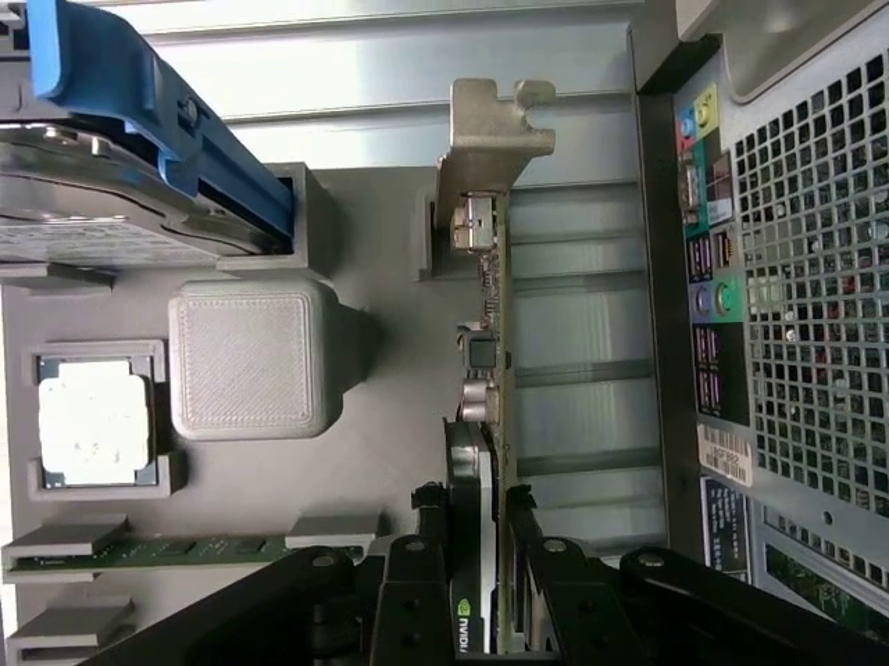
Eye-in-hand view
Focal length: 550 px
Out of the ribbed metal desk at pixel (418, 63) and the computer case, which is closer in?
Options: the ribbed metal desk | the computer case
the computer case
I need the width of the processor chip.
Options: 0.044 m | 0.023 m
0.044 m
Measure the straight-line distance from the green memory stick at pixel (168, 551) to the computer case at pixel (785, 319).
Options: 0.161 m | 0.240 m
0.240 m
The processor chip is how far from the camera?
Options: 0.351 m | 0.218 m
0.218 m
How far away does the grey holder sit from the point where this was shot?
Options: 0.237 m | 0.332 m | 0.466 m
0.237 m
